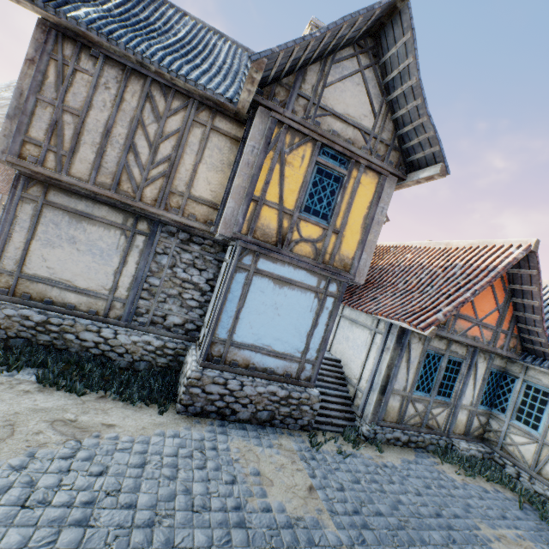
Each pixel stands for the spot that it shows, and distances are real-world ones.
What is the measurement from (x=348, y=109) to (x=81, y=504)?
879 centimetres

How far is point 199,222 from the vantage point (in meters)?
6.86

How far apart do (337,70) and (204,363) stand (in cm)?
755

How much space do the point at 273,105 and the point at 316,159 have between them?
1.52 meters

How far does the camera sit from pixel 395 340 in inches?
297

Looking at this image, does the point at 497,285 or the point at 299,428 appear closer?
the point at 299,428

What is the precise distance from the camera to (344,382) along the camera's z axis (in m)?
8.70

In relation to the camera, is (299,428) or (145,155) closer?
(145,155)

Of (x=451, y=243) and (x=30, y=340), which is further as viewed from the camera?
(x=451, y=243)

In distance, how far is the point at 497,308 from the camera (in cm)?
782

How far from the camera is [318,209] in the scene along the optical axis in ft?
22.4

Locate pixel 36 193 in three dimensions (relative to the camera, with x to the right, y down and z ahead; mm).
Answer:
(-5467, -1862, 6305)

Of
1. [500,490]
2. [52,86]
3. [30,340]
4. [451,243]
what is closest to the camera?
[52,86]

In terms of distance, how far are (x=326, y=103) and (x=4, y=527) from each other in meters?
8.77

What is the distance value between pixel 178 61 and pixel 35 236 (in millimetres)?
5315

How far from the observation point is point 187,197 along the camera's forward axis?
6684 millimetres

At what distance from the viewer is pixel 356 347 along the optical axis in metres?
8.82

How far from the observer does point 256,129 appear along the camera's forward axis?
6180 mm

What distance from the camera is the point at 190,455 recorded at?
4863mm

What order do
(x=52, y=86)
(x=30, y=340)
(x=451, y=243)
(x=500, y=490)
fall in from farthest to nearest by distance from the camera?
(x=451, y=243), (x=500, y=490), (x=30, y=340), (x=52, y=86)

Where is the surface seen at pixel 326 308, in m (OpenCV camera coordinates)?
(1.33, 0.87, 7.04)

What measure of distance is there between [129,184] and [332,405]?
25.7ft

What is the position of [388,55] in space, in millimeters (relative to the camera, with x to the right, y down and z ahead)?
(2699, -5205, 6520)
